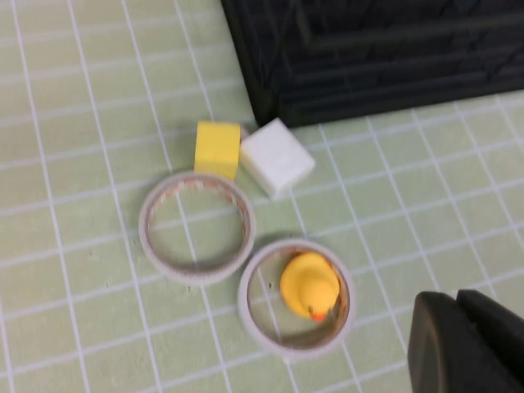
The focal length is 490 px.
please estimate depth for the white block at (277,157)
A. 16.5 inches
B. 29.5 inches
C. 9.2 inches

A.

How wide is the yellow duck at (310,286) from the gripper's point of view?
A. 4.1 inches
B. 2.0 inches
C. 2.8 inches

B.

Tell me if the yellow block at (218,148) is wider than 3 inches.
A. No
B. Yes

A.

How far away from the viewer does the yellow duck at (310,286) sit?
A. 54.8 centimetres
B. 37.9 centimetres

B.

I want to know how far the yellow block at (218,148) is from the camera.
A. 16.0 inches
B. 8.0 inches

A.

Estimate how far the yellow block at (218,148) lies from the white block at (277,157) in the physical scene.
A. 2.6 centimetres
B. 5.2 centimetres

B.

